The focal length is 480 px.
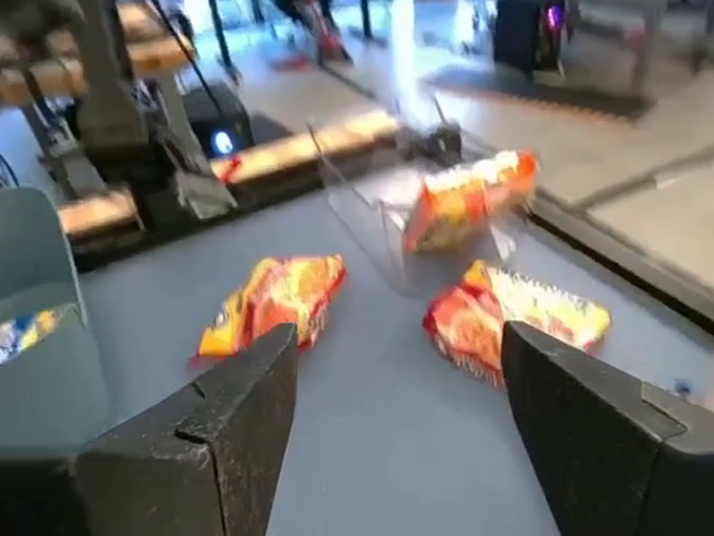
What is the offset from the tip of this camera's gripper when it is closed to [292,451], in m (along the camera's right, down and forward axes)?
(-0.060, 0.116, 0.246)

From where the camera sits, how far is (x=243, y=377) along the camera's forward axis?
0.253 feet

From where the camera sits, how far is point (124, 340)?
46.3 centimetres

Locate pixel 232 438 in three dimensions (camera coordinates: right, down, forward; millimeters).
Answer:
(-17, 23, 66)

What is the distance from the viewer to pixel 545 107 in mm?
2893

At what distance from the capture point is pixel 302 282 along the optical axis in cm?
42.1

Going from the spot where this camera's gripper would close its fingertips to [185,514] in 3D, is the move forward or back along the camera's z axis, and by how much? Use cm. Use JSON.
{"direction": "back", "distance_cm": 5.6}

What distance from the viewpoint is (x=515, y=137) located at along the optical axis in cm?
259.6

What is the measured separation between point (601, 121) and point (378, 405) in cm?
282.5

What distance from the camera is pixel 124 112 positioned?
0.49 metres

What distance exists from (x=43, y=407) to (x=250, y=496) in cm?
32.3

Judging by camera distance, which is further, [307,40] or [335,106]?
[307,40]

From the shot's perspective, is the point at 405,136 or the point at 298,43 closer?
the point at 405,136

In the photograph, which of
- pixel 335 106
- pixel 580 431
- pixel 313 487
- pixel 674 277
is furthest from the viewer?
pixel 335 106

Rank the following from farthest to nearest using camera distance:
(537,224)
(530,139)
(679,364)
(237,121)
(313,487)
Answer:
(530,139), (237,121), (537,224), (679,364), (313,487)

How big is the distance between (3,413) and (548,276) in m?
0.45

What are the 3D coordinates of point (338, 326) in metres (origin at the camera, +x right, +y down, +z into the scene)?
(-0.017, 0.054, 0.451)

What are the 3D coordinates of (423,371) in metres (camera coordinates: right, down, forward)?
(0.055, 0.085, 0.401)

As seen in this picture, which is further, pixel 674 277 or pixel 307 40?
pixel 307 40

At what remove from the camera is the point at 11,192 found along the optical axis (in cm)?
47.0

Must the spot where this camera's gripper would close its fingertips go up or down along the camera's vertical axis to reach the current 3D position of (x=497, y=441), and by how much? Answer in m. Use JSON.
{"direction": "down", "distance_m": 0.107}

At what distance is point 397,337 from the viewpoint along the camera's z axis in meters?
0.43

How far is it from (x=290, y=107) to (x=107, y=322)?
2.95 m

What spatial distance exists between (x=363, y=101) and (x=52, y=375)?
309.4 centimetres

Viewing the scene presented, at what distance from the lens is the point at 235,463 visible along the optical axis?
68mm

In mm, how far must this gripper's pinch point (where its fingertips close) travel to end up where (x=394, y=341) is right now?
325

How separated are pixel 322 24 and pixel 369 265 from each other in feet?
13.79
